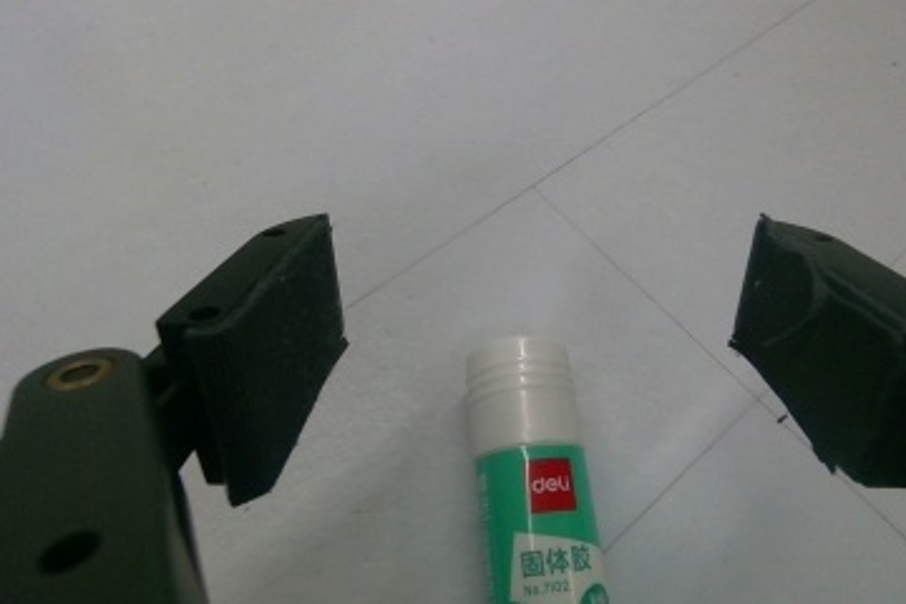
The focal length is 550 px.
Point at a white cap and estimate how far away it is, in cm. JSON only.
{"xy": [519, 383], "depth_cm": 11.9}
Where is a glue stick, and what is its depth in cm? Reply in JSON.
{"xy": [544, 557], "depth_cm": 10.3}
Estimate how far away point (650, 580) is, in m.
0.12
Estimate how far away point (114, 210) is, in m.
0.17
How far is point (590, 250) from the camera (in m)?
0.17
